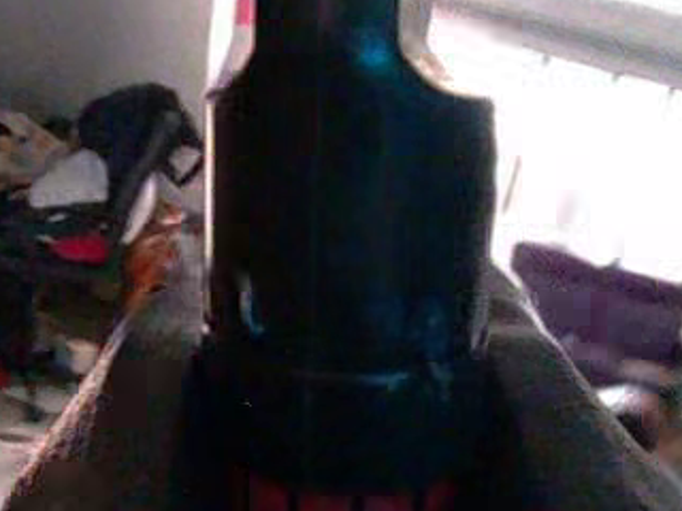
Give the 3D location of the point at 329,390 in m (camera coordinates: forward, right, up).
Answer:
(0.064, -0.001, -0.010)

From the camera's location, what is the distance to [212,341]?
0.224 ft

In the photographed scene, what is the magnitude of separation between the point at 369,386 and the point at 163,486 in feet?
0.055

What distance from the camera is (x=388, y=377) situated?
65mm

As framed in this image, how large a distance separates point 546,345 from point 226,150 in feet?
0.103

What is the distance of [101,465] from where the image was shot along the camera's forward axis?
5.9cm

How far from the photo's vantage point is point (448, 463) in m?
0.067

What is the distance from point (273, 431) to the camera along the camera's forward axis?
6.6 centimetres

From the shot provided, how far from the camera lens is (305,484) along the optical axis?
6.6cm

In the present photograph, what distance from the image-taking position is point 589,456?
0.211 ft

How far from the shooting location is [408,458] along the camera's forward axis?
0.215 feet

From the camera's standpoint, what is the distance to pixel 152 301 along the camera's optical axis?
2.83 inches

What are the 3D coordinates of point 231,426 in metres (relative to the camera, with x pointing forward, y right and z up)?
(0.067, -0.009, -0.013)

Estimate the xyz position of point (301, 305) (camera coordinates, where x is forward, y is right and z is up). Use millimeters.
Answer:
(64, -3, -4)
